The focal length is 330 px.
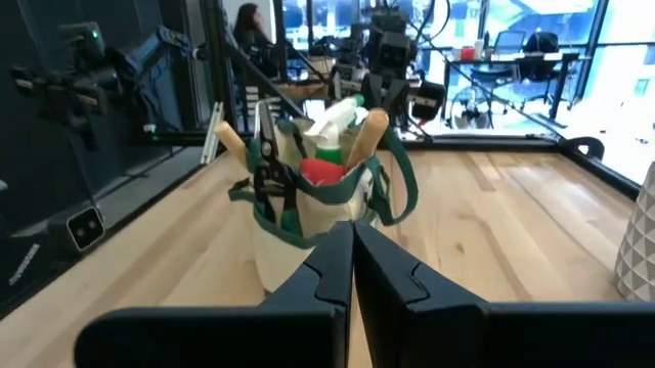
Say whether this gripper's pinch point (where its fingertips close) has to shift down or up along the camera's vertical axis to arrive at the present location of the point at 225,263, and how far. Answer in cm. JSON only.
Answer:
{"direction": "down", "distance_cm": 7.5}

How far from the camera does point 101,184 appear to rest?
241.5 cm

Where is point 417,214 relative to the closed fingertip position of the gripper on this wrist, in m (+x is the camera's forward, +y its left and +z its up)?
(0.362, -0.119, -0.029)

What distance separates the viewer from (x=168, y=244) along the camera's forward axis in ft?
1.367

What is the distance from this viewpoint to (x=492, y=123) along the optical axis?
10.558 feet

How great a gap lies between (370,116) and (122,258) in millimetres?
341

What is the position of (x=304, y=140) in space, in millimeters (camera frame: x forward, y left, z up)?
(386, 24, 46)

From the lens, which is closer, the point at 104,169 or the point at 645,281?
the point at 645,281

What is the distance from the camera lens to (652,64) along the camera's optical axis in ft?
12.147

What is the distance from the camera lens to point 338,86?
55.0cm

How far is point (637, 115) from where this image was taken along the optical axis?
367.8 cm

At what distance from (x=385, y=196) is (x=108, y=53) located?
72.7cm

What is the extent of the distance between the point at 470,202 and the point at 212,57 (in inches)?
23.06

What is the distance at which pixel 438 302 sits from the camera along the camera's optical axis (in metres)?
0.059

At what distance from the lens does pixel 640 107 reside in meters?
3.834

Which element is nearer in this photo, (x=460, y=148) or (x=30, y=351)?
(x=30, y=351)

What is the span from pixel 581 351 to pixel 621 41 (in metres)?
5.402

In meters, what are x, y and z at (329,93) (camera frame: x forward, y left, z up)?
(0.561, -0.006, 0.147)

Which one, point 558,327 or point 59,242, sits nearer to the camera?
point 558,327

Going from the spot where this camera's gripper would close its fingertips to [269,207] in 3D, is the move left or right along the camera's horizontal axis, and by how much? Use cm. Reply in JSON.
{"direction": "left", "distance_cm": 5.6}

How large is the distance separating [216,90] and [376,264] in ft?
2.427

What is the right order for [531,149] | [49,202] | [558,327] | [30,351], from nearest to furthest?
[558,327] < [30,351] < [531,149] < [49,202]

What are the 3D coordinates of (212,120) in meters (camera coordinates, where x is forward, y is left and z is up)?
(0.729, 0.249, 0.133)

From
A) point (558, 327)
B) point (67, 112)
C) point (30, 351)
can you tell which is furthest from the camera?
point (67, 112)

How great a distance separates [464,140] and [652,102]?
183.07 inches

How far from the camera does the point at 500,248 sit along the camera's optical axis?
388 mm

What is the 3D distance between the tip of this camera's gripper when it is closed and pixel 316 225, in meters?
0.146
